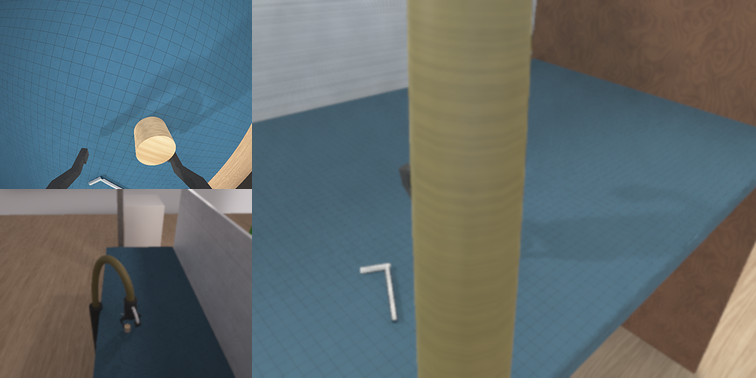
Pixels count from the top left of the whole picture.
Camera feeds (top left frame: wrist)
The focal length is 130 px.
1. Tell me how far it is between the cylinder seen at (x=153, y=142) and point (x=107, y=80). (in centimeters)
6.7 cm
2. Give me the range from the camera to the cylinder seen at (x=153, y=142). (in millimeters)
98 mm
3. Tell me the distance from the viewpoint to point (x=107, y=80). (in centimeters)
11.7 cm
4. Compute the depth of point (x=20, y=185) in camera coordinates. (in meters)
0.200 m
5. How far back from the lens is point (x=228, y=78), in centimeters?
11.5 cm
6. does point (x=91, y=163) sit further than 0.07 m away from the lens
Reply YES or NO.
YES
